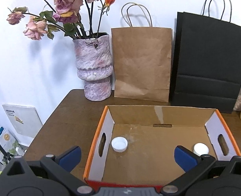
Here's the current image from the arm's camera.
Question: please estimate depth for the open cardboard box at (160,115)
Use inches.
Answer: 16.0 in

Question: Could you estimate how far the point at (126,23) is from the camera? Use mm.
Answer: 484 mm

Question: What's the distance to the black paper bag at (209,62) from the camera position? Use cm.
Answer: 38.9 cm

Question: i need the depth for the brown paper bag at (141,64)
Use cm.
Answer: 49.4 cm

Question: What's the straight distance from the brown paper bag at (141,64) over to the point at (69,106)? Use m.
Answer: 0.311 m

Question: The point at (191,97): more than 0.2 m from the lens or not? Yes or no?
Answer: yes

